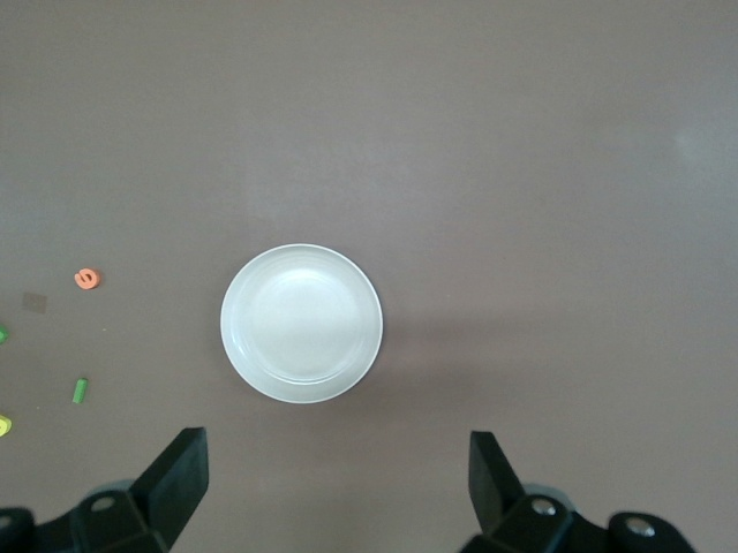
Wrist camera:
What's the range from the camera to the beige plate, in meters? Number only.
0.565
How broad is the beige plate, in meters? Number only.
0.199
